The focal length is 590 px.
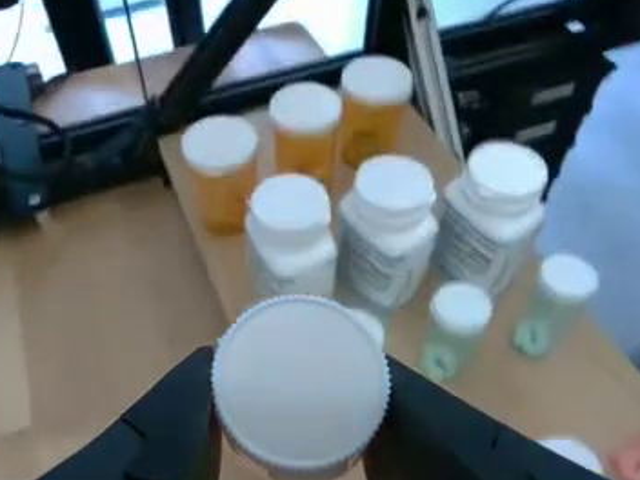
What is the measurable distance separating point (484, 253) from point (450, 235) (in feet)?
0.070

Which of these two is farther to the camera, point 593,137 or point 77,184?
point 593,137

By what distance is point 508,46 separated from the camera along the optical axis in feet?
1.922

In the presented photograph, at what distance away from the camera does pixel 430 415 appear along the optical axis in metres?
0.080

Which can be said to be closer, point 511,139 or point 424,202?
point 424,202

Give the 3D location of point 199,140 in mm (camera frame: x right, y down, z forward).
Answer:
(-73, -59, 349)

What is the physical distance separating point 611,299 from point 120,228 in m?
1.296

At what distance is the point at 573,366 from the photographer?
33.3 cm

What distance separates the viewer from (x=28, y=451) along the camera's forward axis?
32.8cm

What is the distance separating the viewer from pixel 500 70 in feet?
1.870

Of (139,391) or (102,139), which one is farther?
(102,139)

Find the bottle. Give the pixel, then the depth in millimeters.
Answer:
[302, 388], 85 millimeters

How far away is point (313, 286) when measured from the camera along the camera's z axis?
311 mm

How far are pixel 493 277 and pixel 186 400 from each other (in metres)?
0.278

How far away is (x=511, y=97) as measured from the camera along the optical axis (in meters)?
0.593

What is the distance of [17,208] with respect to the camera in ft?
1.406

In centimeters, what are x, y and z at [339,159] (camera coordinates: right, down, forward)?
(1.1, -5.6, 42.3)

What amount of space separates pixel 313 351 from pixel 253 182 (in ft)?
0.918
